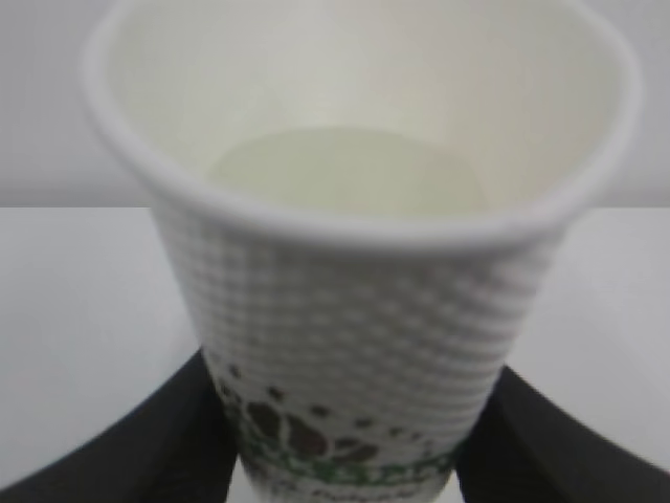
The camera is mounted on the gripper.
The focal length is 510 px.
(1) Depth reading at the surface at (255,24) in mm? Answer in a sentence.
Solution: In this image, the depth of the surface at (255,24) is roughly 107 millimetres.
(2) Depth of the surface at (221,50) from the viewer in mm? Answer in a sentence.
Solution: From where the picture was taken, the surface at (221,50) is about 104 millimetres away.
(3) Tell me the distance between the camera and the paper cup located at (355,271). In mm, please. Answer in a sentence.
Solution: The scene depth at the paper cup located at (355,271) is 57 millimetres.
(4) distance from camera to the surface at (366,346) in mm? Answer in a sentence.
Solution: The surface at (366,346) is at a depth of 65 millimetres.
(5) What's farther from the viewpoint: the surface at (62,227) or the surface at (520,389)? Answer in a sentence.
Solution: Of the surface at (62,227) and the surface at (520,389), the one farther from the camera is the surface at (62,227).
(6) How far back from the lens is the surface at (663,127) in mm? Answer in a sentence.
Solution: The surface at (663,127) is at a depth of 294 millimetres.
